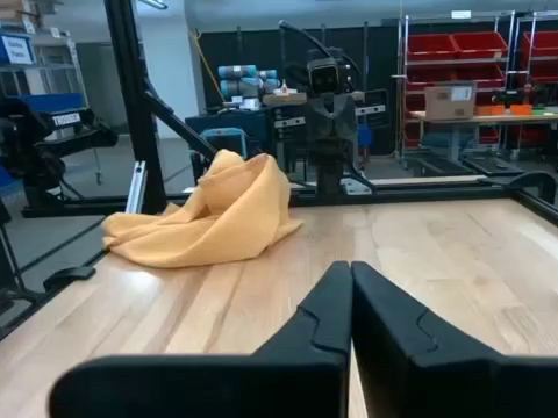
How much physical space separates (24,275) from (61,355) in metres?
2.596

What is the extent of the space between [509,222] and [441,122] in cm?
247.6

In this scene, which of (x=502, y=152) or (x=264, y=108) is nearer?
(x=264, y=108)

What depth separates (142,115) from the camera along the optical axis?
0.730 metres

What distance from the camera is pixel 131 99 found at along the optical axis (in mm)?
720

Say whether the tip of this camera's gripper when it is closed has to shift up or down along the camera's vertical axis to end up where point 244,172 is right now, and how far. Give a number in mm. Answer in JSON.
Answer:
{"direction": "up", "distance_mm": 81}

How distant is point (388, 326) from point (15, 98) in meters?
0.878

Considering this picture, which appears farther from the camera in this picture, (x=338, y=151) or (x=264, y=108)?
(x=264, y=108)

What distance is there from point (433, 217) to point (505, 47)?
14.465ft

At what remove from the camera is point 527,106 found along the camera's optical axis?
285.2cm

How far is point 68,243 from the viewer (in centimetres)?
269.1

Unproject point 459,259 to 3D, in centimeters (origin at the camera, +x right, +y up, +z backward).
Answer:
(24.6, -6.9, -48.9)

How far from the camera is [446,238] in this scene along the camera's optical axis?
55.7 cm

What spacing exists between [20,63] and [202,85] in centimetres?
201.9

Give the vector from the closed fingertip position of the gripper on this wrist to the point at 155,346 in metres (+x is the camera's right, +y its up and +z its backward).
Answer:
(-0.142, -0.116, -0.276)

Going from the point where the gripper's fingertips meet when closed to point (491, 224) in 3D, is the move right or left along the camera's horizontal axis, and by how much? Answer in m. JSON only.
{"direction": "right", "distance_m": 0.329}

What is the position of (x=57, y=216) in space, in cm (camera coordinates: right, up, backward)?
(-45.6, -1.6, -82.9)

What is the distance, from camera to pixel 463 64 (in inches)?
160.62

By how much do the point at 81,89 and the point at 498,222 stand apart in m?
4.672

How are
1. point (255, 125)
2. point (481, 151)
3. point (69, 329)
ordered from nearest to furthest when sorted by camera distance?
point (69, 329), point (255, 125), point (481, 151)

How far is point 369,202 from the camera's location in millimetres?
741

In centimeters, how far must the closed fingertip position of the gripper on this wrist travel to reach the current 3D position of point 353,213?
60.4

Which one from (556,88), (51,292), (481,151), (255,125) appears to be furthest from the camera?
(481,151)

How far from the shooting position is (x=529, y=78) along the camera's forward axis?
13.111 feet

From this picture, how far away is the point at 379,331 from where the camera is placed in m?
0.071

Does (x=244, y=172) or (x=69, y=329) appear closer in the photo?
(x=69, y=329)

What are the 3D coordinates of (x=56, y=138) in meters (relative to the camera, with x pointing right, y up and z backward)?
(-0.498, 0.158, -0.902)
